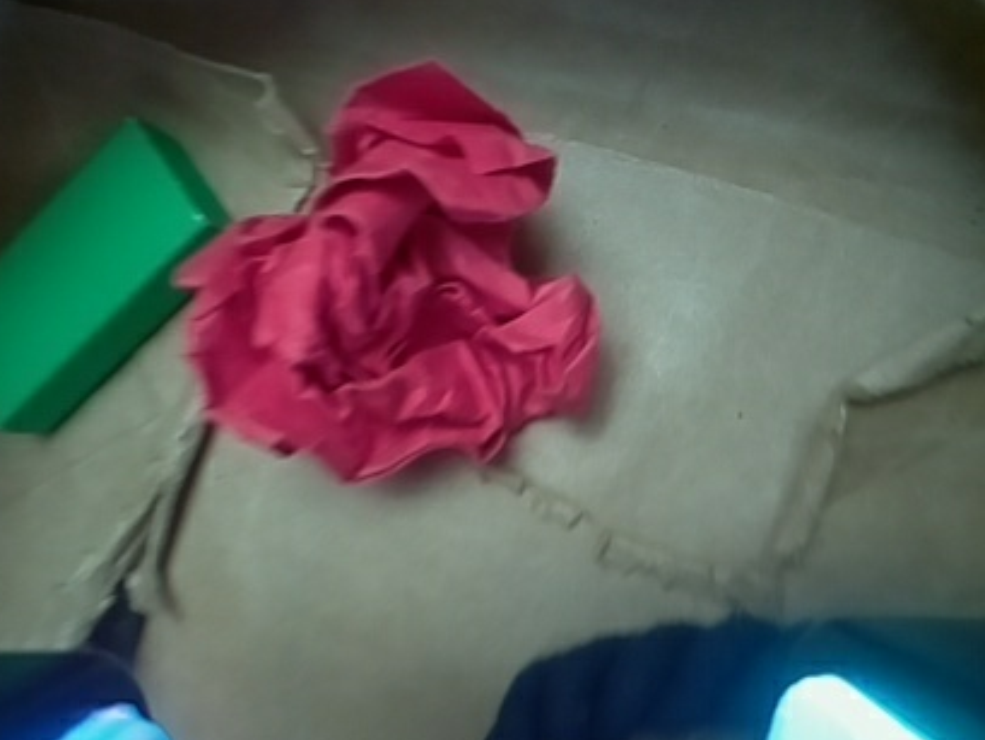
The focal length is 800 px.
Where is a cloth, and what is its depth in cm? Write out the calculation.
Location: (372, 336)
Edges: (334, 126), (426, 451)
Apparent size = sqrt((426 - 334)**2 + (451 - 126)**2) = 338 px
Actual size ~ 5.1 cm
Depth = focal length * actual size / apparent size = 800 * 5.1 / 338 = 12.1 cm
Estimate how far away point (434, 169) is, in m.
0.098
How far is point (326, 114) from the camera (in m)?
0.154
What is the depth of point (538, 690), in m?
0.124
